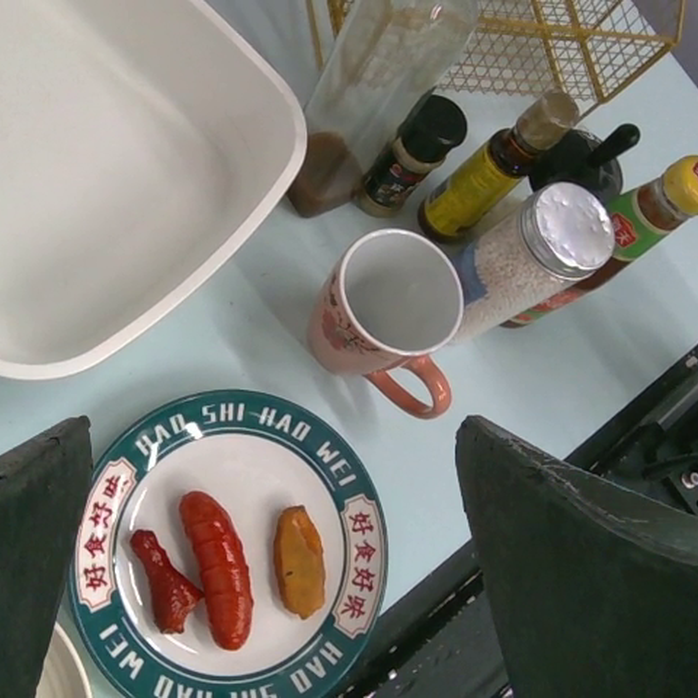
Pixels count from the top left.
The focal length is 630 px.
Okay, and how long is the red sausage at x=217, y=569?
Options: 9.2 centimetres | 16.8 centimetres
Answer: 9.2 centimetres
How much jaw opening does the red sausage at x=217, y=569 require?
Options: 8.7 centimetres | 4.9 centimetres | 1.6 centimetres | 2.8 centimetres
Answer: 2.8 centimetres
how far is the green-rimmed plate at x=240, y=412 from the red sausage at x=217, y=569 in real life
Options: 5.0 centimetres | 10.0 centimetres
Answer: 10.0 centimetres
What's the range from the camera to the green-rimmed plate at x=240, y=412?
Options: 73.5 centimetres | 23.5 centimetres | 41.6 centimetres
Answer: 41.6 centimetres
